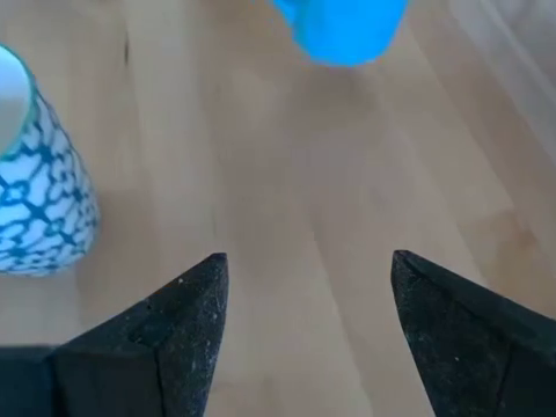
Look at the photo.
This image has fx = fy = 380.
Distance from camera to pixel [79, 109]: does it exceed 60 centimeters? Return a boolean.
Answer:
false
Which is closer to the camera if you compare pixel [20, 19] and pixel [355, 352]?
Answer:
pixel [355, 352]
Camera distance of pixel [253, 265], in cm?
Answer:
about 22.5 centimeters
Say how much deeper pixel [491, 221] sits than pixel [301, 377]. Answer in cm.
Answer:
about 5.0 centimeters
